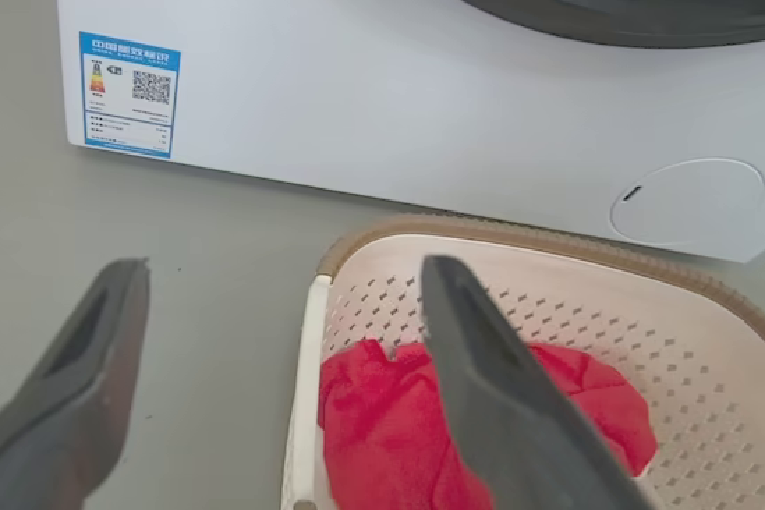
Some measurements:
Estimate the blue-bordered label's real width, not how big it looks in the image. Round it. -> That'd be about 3 inches.
